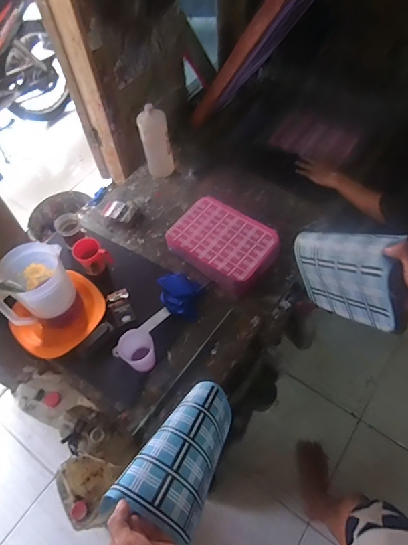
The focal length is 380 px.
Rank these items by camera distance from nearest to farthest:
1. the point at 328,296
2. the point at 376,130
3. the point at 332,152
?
the point at 328,296, the point at 332,152, the point at 376,130

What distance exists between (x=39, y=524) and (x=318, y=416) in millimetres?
1142

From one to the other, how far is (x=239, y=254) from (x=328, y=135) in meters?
0.784

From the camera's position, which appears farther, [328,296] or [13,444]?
[13,444]

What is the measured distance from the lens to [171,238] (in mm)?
1109

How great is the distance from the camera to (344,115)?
1.824 m

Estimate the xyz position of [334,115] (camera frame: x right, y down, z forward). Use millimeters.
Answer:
(630, -756, 1841)

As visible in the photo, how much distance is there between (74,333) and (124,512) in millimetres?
636

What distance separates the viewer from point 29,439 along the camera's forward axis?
1558 mm

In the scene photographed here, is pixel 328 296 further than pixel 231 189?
No

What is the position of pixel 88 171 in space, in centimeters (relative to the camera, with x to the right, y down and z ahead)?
(-78.6, -69.1, 260.4)

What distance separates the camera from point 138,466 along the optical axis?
0.493m

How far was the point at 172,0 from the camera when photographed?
46.54 inches

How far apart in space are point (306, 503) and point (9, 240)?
131.7 centimetres

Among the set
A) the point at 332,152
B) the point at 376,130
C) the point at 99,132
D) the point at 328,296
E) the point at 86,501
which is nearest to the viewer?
the point at 328,296

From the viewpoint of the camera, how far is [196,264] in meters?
1.100

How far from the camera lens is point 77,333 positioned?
40.08 inches

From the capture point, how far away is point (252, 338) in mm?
1003

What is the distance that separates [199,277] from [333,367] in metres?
0.855

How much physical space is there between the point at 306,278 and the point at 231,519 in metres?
1.074

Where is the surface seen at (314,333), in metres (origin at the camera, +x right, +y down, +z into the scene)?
(0.480, 0.264, 1.666)

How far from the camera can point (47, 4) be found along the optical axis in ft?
3.460

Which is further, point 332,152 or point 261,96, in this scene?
point 261,96
